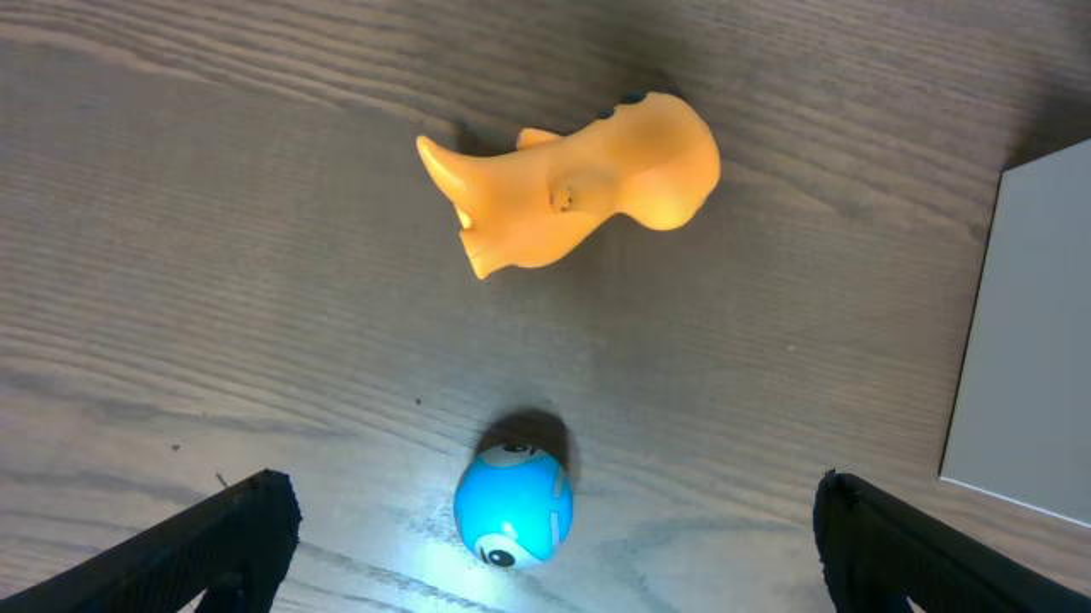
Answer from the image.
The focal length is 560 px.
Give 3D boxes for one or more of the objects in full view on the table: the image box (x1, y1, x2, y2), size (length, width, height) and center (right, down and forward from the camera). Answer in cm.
- orange rubber toy: [418, 94, 721, 279]; [13.5, 7.9, 8.1]; [1.5, -6.6, 28.0] cm

